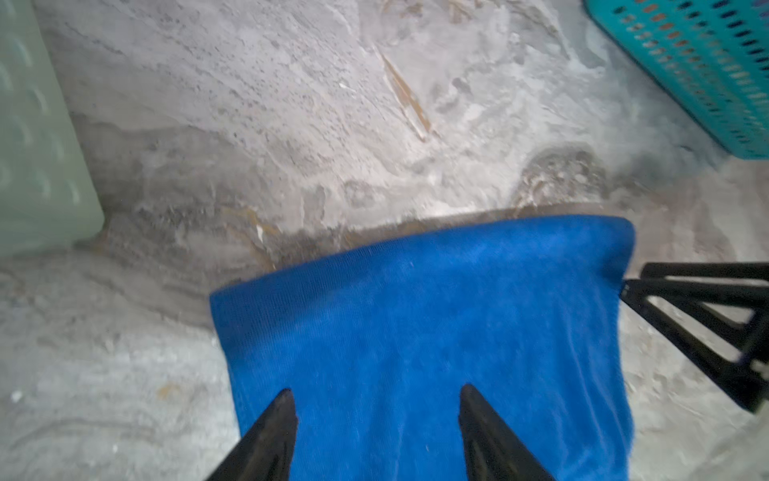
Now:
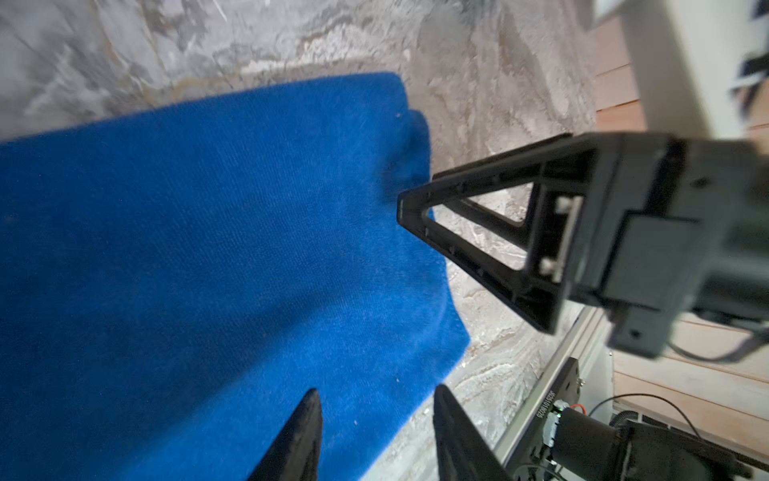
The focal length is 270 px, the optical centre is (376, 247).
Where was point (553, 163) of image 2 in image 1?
moved
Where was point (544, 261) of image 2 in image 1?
moved
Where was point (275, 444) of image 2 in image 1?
on the gripper
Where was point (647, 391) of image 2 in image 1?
out of view
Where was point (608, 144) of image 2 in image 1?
out of view
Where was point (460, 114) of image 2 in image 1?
hidden
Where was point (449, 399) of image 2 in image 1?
on the gripper
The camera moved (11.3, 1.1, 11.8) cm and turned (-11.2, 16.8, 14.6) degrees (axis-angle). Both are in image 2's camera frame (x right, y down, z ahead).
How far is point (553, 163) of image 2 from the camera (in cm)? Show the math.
In image 1: it moved, so can't triangulate
Depth ≈ 9.3 cm
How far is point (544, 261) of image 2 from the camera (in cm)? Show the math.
In image 1: it moved, so can't triangulate
Depth ≈ 10.4 cm
